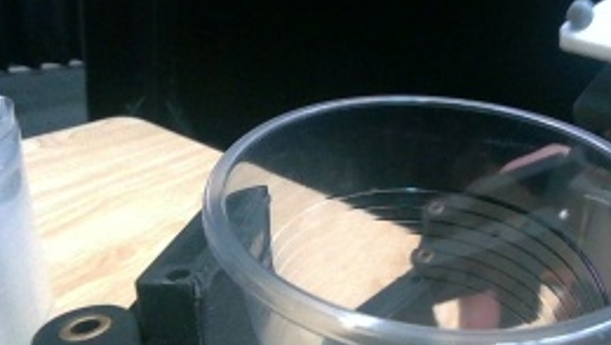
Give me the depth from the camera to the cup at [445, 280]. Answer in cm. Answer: 13.1 centimeters.
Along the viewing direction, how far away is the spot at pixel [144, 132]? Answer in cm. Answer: 56.8 centimeters.
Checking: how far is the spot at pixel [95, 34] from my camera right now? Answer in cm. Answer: 156.9 centimeters.
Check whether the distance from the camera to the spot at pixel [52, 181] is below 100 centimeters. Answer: Yes.
